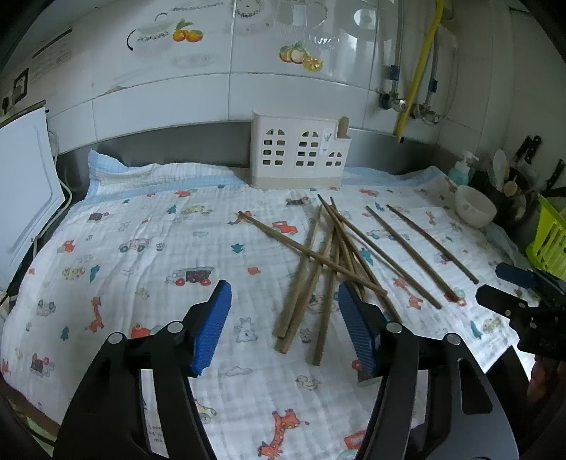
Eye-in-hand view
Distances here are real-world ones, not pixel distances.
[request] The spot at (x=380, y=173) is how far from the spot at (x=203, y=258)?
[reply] 495 mm.
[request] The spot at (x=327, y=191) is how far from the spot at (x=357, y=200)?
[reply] 62 mm.
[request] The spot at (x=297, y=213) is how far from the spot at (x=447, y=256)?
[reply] 271 mm.
